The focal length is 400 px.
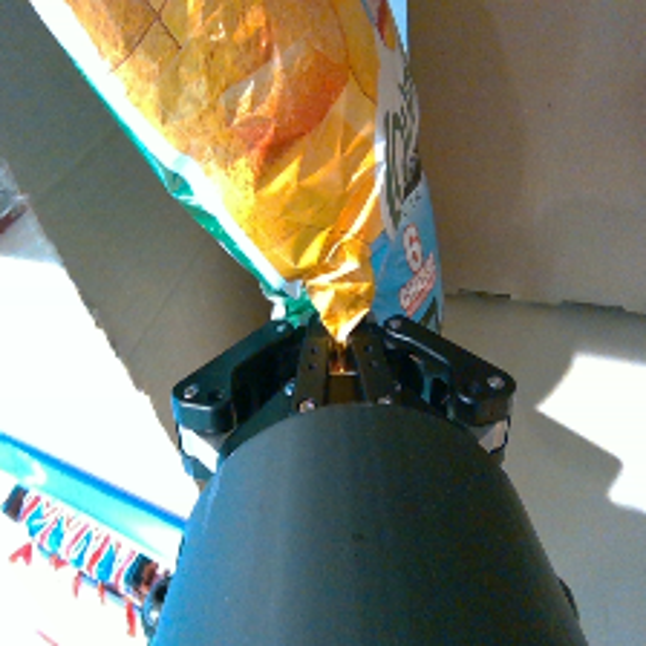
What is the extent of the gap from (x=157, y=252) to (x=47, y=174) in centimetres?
5.9

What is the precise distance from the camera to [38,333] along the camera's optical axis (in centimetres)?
45.3

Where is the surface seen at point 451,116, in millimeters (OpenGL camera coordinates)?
(92, 106, -274)

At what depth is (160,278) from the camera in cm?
20.9

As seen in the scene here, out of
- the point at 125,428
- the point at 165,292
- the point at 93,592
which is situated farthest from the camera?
the point at 93,592

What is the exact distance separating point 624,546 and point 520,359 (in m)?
0.111

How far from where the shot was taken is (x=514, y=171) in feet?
0.908

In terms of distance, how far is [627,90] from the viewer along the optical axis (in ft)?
0.755

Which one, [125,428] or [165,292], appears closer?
[165,292]

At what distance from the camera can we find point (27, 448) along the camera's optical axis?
36.3cm

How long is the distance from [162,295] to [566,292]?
294 millimetres

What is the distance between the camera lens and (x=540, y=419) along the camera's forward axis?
0.271m

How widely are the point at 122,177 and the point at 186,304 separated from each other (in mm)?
64

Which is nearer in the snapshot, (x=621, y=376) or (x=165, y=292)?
(x=165, y=292)

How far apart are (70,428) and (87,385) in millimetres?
37

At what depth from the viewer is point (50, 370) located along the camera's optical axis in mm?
412

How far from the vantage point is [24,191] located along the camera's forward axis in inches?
5.72

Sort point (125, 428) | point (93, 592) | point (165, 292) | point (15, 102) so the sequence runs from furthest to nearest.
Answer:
1. point (93, 592)
2. point (125, 428)
3. point (165, 292)
4. point (15, 102)

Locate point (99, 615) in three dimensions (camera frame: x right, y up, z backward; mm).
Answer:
(-676, -684, -1200)

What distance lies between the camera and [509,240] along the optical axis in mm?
304

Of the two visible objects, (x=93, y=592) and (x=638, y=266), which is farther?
(x=93, y=592)

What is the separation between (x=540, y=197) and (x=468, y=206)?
49mm

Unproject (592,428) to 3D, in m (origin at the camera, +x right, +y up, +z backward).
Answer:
(0.182, -0.054, -0.260)
